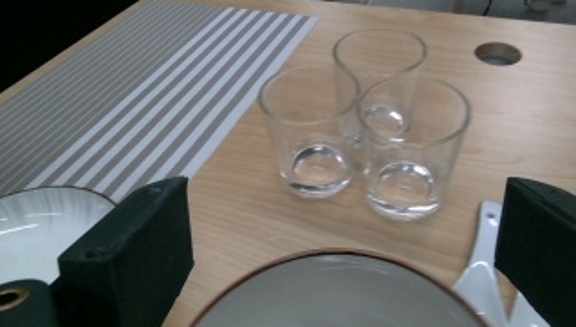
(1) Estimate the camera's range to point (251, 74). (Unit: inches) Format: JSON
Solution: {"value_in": 18.2}
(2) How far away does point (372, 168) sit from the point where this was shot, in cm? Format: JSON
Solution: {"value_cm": 27.1}
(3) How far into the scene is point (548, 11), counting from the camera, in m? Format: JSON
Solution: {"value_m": 1.752}
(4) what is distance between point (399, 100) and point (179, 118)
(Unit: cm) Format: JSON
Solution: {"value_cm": 23.5}
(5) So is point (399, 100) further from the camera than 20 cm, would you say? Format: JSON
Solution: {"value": true}
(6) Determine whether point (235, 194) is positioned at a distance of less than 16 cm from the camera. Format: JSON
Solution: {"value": false}
